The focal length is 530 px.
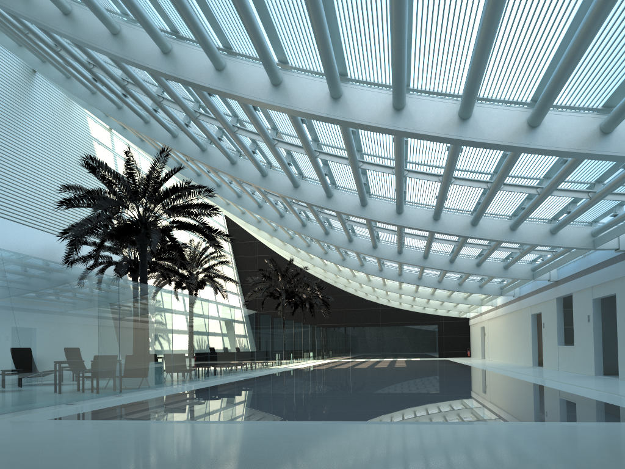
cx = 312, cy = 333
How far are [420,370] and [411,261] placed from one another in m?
5.06

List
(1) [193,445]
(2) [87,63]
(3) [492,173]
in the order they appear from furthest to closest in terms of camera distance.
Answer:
(2) [87,63] > (3) [492,173] > (1) [193,445]

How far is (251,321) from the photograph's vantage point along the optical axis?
74.8 ft

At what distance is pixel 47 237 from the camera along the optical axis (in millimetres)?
20679

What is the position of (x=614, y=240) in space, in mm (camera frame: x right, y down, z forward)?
(7392, -2279, 13007)

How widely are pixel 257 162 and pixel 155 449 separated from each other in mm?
9962

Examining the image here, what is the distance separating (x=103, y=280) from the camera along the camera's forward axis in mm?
11440

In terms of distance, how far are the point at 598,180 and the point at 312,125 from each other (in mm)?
5639

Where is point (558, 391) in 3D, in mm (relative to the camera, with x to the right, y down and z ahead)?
(5145, 1218, 11145)

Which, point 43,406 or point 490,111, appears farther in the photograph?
point 43,406

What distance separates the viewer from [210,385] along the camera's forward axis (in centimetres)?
1509

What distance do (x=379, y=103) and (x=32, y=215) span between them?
55.4ft

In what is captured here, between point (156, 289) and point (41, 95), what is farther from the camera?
point (41, 95)

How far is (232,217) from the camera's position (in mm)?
33705

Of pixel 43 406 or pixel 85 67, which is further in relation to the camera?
pixel 85 67

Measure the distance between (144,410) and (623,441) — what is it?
703 centimetres

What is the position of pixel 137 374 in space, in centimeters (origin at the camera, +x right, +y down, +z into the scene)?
(-422, 97, 1283)

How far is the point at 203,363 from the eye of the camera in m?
17.1

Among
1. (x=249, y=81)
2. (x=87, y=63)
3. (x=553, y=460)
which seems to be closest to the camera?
(x=553, y=460)

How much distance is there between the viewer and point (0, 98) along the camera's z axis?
65.5 ft

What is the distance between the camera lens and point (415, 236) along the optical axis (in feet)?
55.5

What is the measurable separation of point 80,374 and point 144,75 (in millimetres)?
6585

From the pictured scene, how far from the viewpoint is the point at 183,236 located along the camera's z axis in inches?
1400
